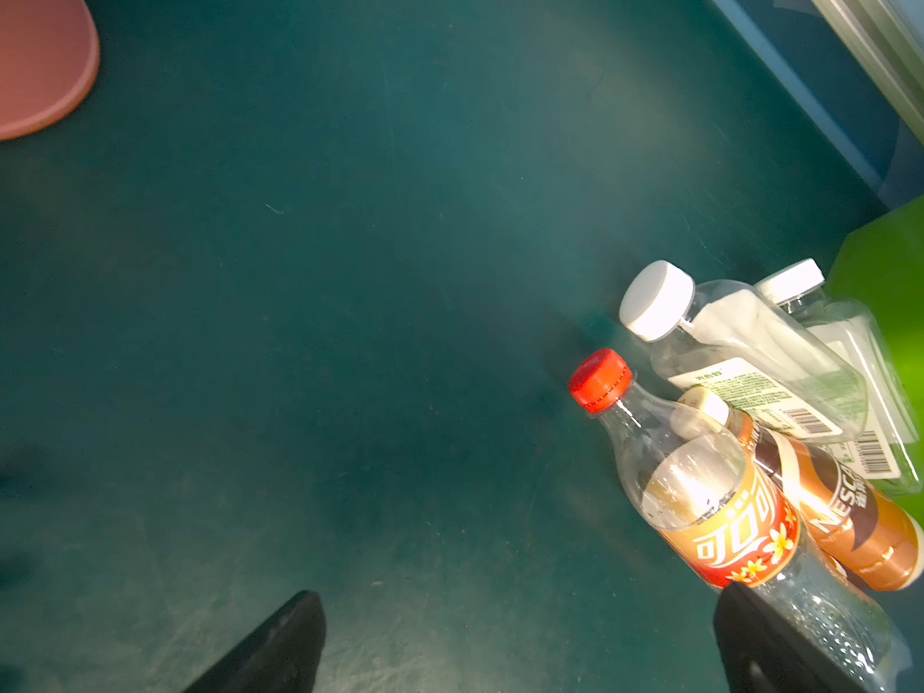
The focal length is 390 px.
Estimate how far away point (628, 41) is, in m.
0.301
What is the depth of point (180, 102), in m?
0.169
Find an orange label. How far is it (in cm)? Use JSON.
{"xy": [741, 544], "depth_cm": 17.6}
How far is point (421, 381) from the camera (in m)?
0.189
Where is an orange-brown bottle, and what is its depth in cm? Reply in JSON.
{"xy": [860, 528], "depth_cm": 21.6}
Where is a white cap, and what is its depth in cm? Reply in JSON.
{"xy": [656, 301], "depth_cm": 19.8}
